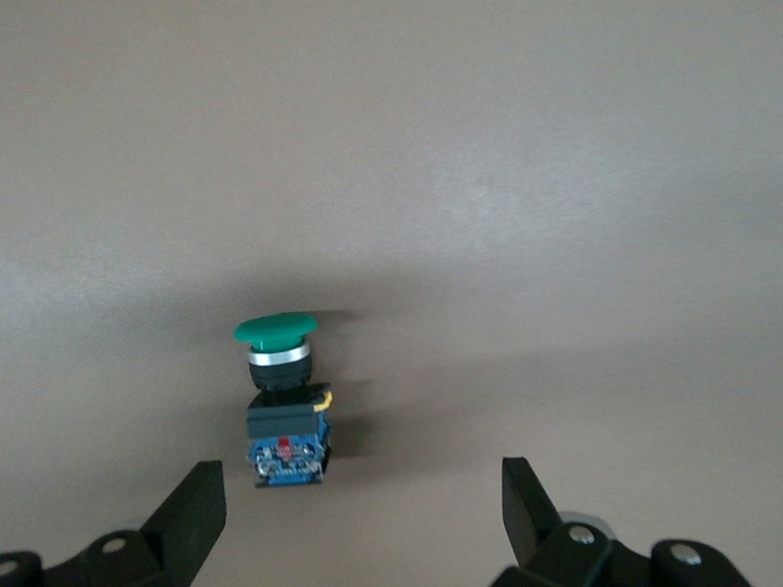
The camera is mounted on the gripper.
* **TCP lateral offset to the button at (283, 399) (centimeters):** left: 4.2
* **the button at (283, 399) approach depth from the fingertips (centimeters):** 6.2
